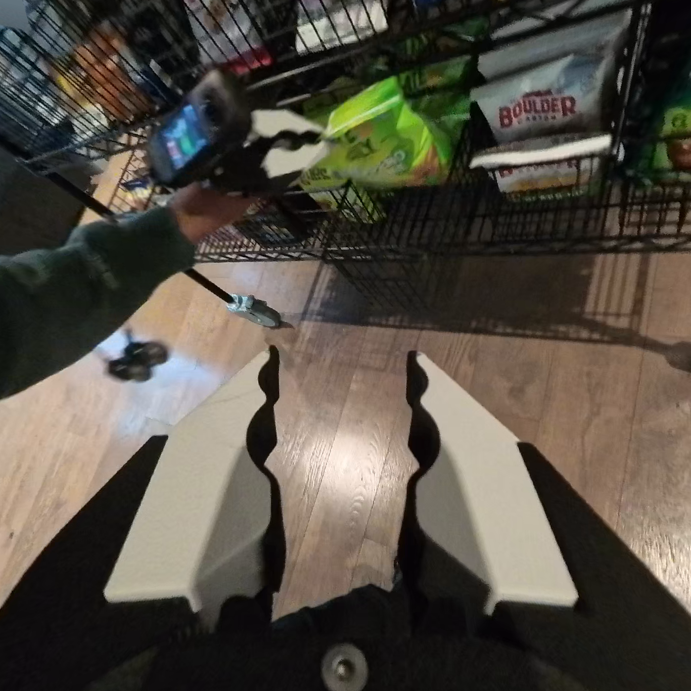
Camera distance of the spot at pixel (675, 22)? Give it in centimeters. About 43.3 centimetres.
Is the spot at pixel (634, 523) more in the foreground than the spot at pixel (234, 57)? Nope.
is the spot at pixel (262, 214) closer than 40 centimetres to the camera Nope.
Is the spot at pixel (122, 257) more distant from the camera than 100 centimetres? Nope.
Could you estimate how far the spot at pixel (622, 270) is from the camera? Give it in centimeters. About 93.2 centimetres.
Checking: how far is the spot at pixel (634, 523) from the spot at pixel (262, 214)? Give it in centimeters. About 90.3 centimetres.
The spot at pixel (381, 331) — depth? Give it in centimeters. About 116.9 centimetres.
